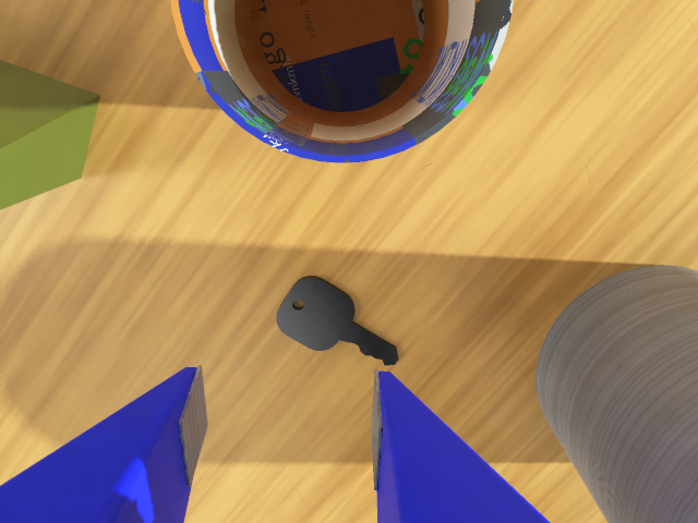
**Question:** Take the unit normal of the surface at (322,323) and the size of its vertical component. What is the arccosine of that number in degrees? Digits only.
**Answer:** 0

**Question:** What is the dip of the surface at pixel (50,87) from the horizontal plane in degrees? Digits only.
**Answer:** 78

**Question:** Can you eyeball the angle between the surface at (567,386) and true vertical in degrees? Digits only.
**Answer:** 0

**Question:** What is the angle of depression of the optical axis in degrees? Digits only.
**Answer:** 73

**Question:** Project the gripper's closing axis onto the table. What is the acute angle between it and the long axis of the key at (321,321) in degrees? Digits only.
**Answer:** 31

